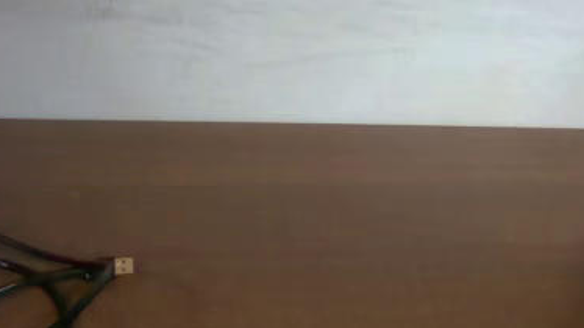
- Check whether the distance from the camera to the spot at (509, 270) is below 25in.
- Yes.
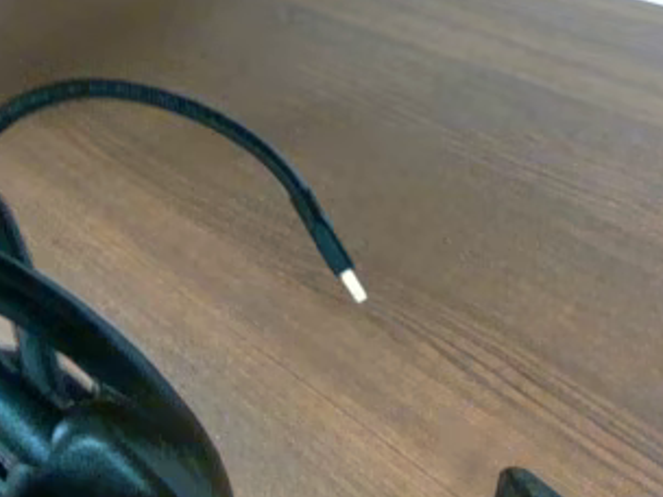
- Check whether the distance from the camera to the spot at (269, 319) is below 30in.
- Yes.
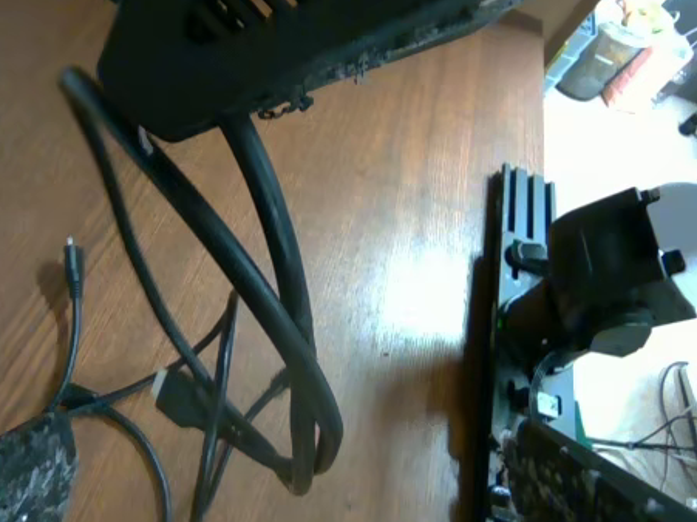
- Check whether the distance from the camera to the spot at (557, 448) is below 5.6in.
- Yes.
